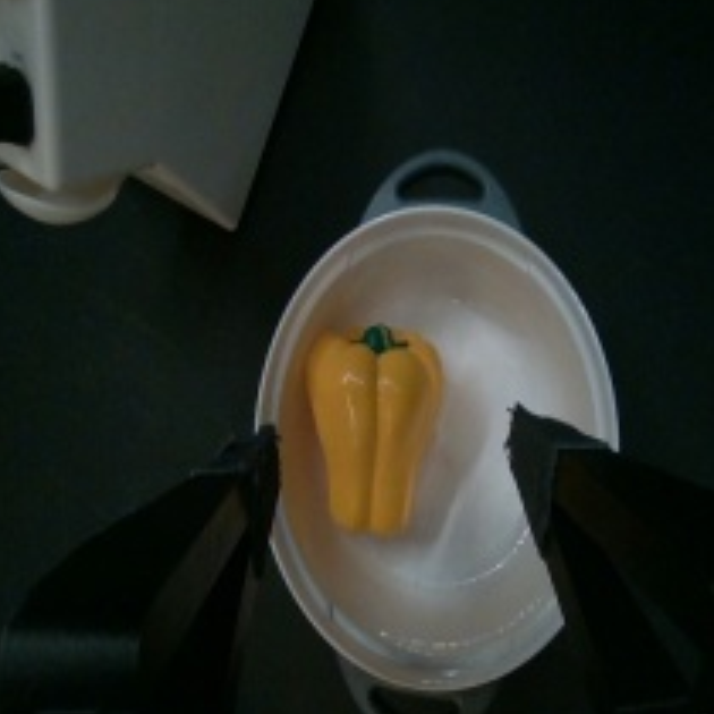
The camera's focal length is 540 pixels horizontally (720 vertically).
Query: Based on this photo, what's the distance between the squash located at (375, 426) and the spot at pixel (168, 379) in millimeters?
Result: The distance of the squash located at (375, 426) from the spot at pixel (168, 379) is about 115mm.
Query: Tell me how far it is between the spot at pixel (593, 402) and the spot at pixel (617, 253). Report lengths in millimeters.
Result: Between the spot at pixel (593, 402) and the spot at pixel (617, 253), the distance is 65mm.
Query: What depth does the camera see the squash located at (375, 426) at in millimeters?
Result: The camera is separated from the squash located at (375, 426) by 182mm.
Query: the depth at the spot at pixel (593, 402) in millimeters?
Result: The range from the camera to the spot at pixel (593, 402) is 164mm.
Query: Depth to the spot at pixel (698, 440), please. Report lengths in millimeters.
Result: The estimated depth of the spot at pixel (698, 440) from the camera is 192mm.
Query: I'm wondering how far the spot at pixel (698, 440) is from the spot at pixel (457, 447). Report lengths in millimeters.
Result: Measured in 3D, the distance from the spot at pixel (457, 447) to the spot at pixel (698, 440) is 88mm.
